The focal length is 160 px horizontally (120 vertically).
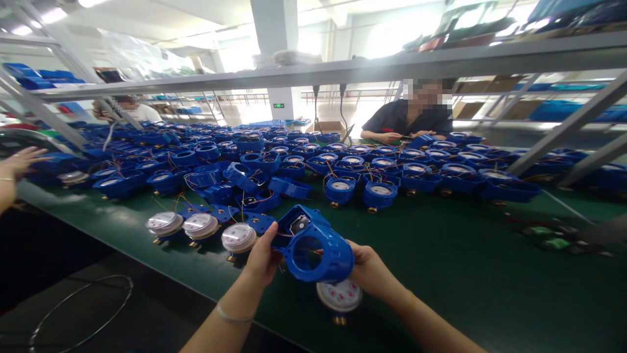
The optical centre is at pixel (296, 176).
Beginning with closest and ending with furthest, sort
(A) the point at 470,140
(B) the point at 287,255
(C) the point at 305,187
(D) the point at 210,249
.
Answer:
(B) the point at 287,255 → (D) the point at 210,249 → (C) the point at 305,187 → (A) the point at 470,140

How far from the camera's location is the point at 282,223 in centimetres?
30.2

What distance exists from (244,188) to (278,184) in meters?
0.113

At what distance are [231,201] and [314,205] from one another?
0.948 ft

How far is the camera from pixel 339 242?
22.6 centimetres

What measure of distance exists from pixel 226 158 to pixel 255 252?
0.645 meters

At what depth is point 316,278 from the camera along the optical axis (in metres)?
0.194

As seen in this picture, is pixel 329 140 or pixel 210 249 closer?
pixel 210 249

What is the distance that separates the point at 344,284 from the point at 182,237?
448mm

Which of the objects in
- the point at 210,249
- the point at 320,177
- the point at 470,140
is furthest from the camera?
the point at 470,140

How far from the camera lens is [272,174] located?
597 mm

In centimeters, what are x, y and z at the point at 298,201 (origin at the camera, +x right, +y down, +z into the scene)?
(0.9, 11.9, 57.1)

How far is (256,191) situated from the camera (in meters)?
0.536

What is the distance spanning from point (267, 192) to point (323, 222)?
0.996 feet

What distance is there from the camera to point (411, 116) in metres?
0.969

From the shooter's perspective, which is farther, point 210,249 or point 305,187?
point 305,187

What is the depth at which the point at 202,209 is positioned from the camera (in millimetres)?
493

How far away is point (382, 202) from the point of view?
44.8 centimetres

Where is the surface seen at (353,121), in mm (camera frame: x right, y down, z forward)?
(2694, -3510, 7493)

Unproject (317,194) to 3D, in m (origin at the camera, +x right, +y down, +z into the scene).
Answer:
(0.079, 0.089, 0.598)

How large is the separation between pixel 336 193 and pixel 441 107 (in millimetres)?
889

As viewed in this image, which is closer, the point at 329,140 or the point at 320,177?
the point at 320,177

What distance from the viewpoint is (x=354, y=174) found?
0.555 metres
